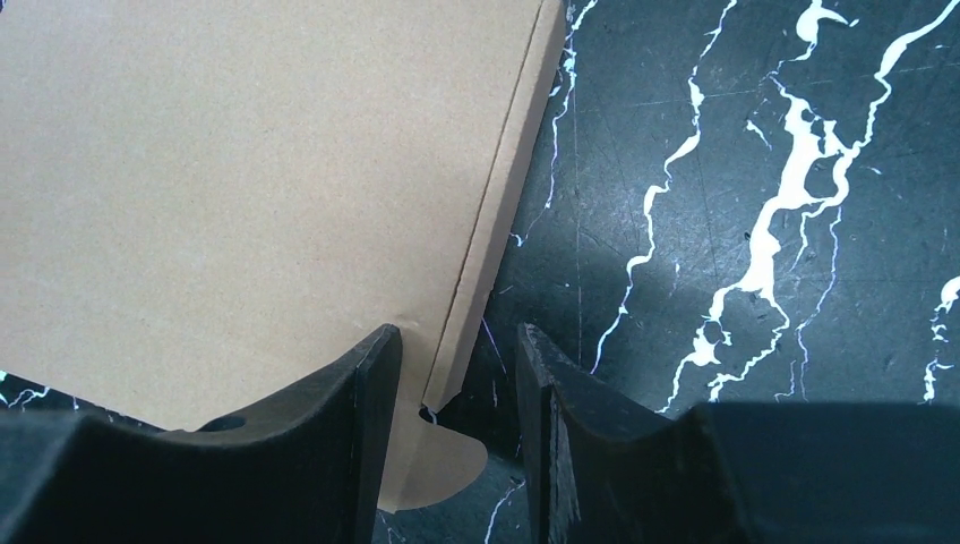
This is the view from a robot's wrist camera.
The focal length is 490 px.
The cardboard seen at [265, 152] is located 9 cm from the end effector's fingertips.
